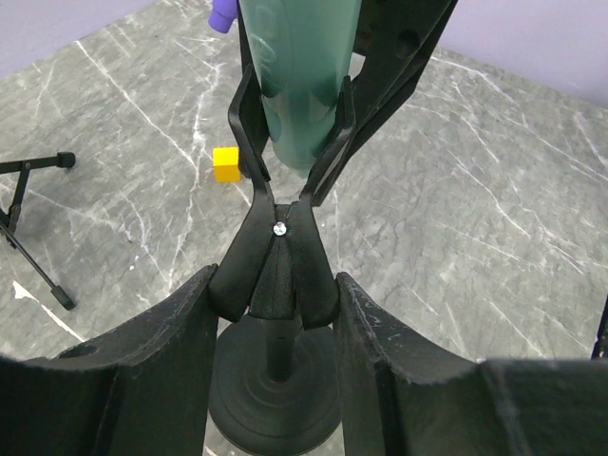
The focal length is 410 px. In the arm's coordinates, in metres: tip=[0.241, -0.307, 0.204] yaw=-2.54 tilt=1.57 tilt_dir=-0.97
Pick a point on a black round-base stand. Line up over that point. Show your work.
Black round-base stand: at (273, 408)
Going straight down, the gripper lands at: (279, 278)
Gap right in the picture: about -0.003 m
Gap up in the picture: about 0.003 m
Picture right, in the arm's axes = (cos(yaw), sin(yaw)) = (cos(-2.54), sin(-2.54)) = (-0.824, -0.566)
Picture up, in the arm's axes = (-sin(yaw), cos(yaw)) = (0.566, -0.824)
Move = gap right * picture right + gap up * picture up = -0.003 * (-0.824, -0.566) + 0.003 * (0.566, -0.824) = (0.004, -0.001) m
Target = tip + move = (0.241, -0.307) + (0.004, -0.001) = (0.245, -0.308) m
Length of the move = sqrt(0.004^2 + (-0.001)^2) = 0.004 m
Lined up before the move (within 0.02 m)? 0.004 < 0.02, so yes
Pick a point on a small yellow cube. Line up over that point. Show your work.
Small yellow cube: at (225, 154)
Going straight down, the gripper lands at: (279, 278)
Gap right in the picture: about -0.061 m
Gap up in the picture: about 0.240 m
Picture right, in the arm's axes = (cos(yaw), sin(yaw)) = (cos(-2.54), sin(-2.54)) = (-0.824, -0.566)
Picture up, in the arm's axes = (-sin(yaw), cos(yaw)) = (0.566, -0.824)
Move = gap right * picture right + gap up * picture up = -0.061 * (-0.824, -0.566) + 0.240 * (0.566, -0.824) = (0.186, -0.163) m
Target = tip + move = (0.241, -0.307) + (0.186, -0.163) = (0.427, -0.470) m
Length of the move = sqrt(0.186^2 + (-0.163)^2) = 0.247 m
Lined up before the move (within 0.02 m)? 0.247 >= 0.02, so no
